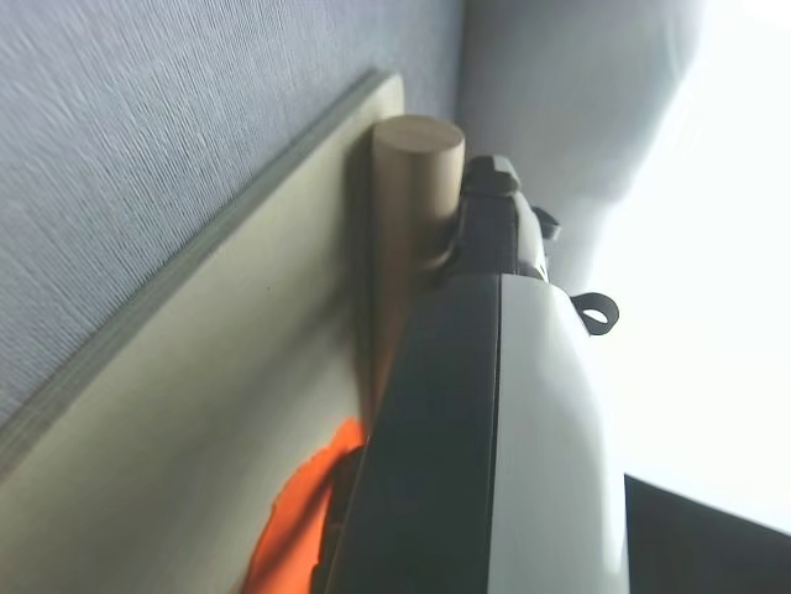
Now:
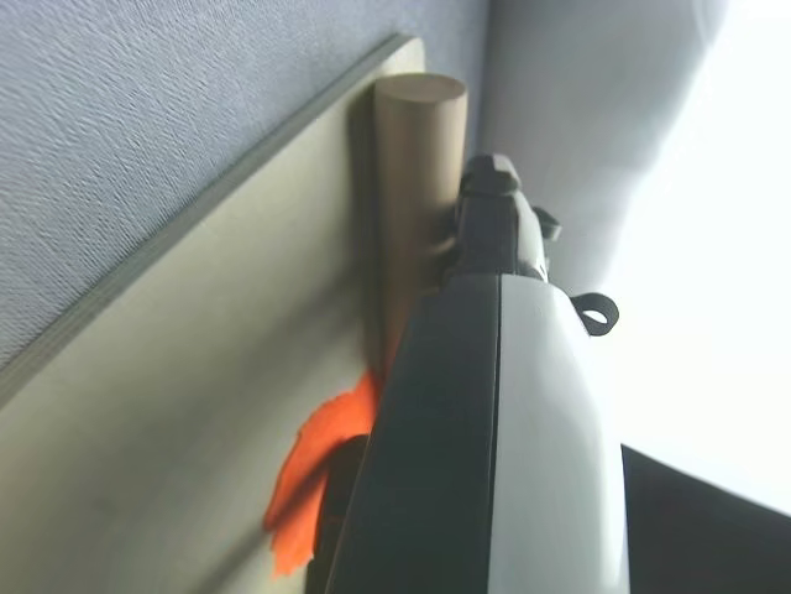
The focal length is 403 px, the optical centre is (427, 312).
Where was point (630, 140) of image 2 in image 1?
[605, 166]
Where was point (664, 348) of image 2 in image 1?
[641, 363]
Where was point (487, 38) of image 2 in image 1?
[462, 67]
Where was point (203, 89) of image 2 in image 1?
[168, 144]
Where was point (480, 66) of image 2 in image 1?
[455, 94]
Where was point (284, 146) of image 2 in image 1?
[260, 198]
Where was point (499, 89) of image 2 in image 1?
[475, 116]
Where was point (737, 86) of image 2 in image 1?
[707, 114]
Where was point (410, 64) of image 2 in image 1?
[391, 104]
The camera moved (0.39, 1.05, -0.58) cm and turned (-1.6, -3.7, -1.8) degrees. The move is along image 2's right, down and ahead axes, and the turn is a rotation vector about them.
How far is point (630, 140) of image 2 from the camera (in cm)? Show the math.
In image 1: (605, 166)
Lens distortion: small
Without the rotation = (605, 166) rotated by (1.6, 3.7, 1.8) degrees = (644, 155)
Parallax in y = 155 - 140 = 15 px
Pixels from centre = 155 - 312 = -157 px
Depth = (focal length * move down - pixels from centre * move ahead) / parallax = (403 * 1.05 - (-157) * (-0.58)) / 15 = (423.15 - 91.06) / 15 = 332.09 / 15 = 22.1 cm
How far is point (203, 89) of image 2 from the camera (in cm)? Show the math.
In image 1: (168, 144)
Lens distortion: small
Without the rotation = (168, 144) rotated by (1.6, 3.7, 1.8) degrees = (206, 130)
Parallax in y = 130 - 89 = 41 px
Pixels from centre = 130 - 312 = -182 px
Depth = (focal length * move down - pixels from centre * move ahead) / parallax = (403 * 1.05 - (-182) * (-0.58)) / 41 = (423.15 - 105.56) / 41 = 317.59 / 41 = 7.7 cm
